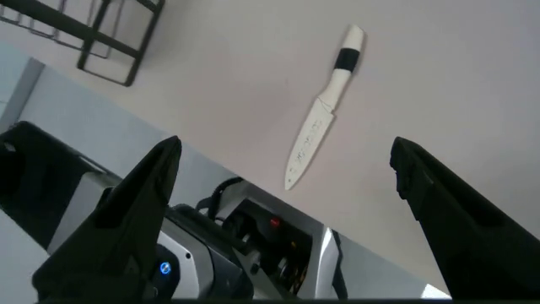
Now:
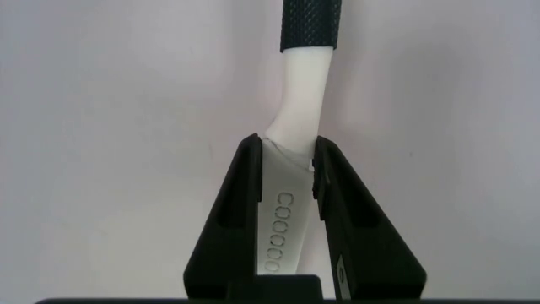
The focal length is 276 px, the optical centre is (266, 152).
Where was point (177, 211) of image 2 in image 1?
[264, 106]
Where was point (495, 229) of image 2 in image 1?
[430, 138]
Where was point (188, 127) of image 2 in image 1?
[278, 67]
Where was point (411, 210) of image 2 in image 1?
[381, 120]
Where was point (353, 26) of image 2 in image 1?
[362, 27]
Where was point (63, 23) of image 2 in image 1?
[238, 20]
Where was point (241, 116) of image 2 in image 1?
[303, 64]
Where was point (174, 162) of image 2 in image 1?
[268, 83]
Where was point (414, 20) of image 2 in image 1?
[393, 26]
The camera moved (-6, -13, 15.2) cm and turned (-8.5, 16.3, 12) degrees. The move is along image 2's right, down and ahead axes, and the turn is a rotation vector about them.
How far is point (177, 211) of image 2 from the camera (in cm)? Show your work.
Same point in image 1: (264, 106)
Lens distortion: small
Corrected for the turn = (264, 106) rotated by (8.5, -16.3, -12) degrees = (167, 69)
Disparity in y = 69 - 211 = -142 px
Pixels from centre = 69 - 152 = -83 px
Depth = (focal length × move down - pixels from centre × move ahead) / disparity = (276 × (-13) - (-83) × 15.2) / (-142) = (-3588 - (-1261.6)) / (-142) = -2326.4 / (-142) = 16.4 cm
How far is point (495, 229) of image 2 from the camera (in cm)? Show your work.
Same point in image 1: (430, 138)
Lens distortion: small
Corrected for the turn = (430, 138) rotated by (8.5, -16.3, -12) degrees = (330, 77)
Disparity in x = 330 - 495 = -165 px
Pixels from centre = 330 - 266 = 64 px
Depth = (focal length × move right - pixels from centre × move ahead) / disparity = (276 × (-6) - 64 × 15.2) / (-165) = (-1656 - 972.8) / (-165) = -2628.8 / (-165) = 15.9 cm
